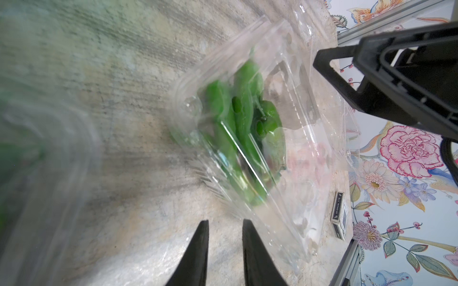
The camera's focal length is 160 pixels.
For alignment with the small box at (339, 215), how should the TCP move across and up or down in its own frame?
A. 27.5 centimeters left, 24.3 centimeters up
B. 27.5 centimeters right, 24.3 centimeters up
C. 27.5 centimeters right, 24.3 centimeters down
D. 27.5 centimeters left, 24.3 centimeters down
C. 27.5 centimeters right, 24.3 centimeters down
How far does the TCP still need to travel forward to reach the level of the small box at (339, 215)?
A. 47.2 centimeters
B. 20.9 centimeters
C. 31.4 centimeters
B. 20.9 centimeters
